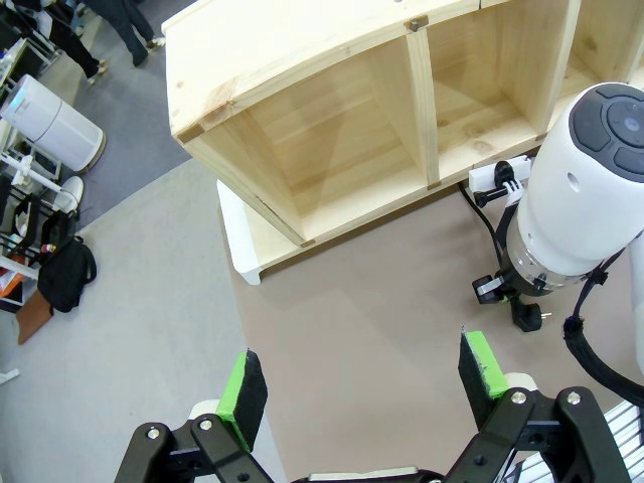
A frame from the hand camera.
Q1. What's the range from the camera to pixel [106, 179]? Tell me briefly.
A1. 1995 millimetres.

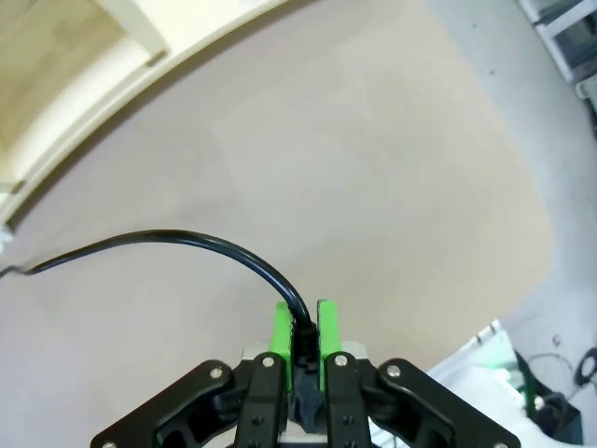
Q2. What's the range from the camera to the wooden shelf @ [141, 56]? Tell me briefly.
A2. 241 millimetres.

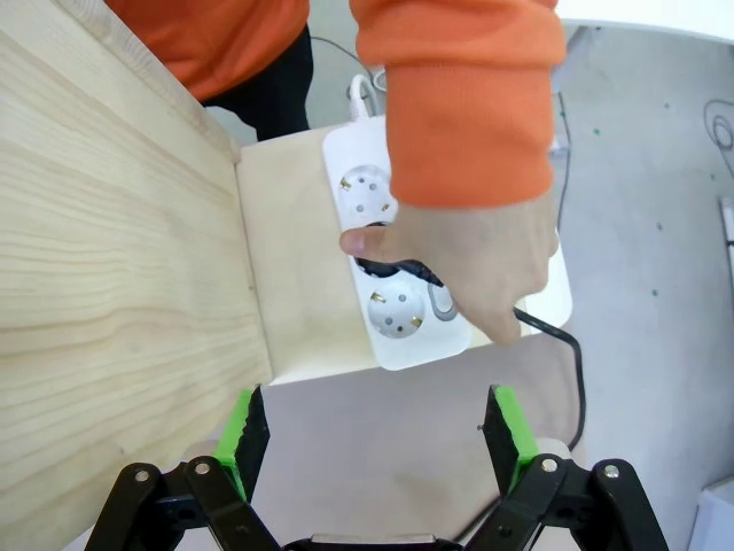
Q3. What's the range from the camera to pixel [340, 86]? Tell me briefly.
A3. 1363 millimetres.

